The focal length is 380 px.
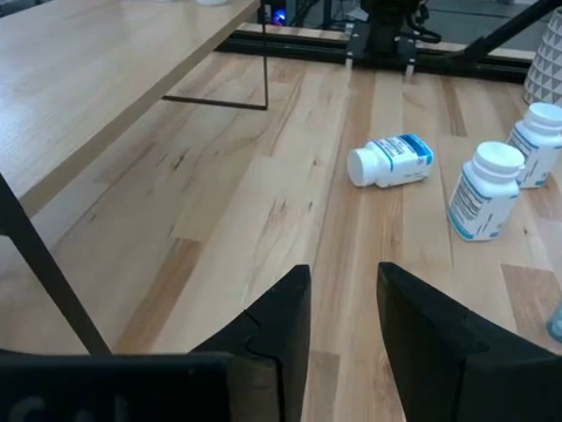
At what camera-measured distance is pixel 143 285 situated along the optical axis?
31.8 centimetres

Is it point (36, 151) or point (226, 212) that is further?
point (226, 212)

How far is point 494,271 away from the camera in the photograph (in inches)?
12.63

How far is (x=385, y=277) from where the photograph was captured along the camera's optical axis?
0.308 feet

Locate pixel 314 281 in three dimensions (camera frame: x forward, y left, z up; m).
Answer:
(0.317, -0.028, -0.059)

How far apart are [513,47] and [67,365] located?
89.9 cm

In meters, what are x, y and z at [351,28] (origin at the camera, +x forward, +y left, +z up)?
(0.769, -0.146, 0.373)

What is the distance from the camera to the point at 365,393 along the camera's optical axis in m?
0.245

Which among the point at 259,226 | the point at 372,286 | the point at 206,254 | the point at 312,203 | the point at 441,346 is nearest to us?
the point at 441,346

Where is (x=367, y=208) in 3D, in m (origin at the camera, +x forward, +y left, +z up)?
(0.388, -0.089, 0.003)

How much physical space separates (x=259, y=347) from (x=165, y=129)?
19.35 inches

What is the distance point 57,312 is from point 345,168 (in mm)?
312

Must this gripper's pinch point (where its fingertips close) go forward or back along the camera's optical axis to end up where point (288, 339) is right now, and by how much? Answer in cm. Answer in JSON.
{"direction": "back", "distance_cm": 4.3}

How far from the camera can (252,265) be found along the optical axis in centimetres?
33.2

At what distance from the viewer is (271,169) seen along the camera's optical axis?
1.445 ft

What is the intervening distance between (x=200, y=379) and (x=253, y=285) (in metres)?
0.283

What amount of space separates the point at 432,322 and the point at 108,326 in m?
0.279

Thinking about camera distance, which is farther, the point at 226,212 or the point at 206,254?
the point at 226,212

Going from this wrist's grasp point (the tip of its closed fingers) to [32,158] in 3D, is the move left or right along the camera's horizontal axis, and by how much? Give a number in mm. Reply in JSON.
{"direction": "left", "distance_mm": 137}

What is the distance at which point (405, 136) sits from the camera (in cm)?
41.7

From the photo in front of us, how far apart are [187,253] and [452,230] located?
0.252 metres

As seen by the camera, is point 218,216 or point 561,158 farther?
point 561,158

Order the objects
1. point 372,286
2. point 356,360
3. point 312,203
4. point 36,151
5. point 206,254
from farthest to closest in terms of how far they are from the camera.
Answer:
point 312,203, point 206,254, point 372,286, point 356,360, point 36,151

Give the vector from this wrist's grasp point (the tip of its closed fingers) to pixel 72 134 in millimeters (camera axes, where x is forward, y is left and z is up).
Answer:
(99, 128, 61)

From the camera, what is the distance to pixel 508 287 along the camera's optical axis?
307 mm

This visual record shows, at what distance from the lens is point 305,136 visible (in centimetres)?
49.6

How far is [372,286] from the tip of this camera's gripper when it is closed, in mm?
216
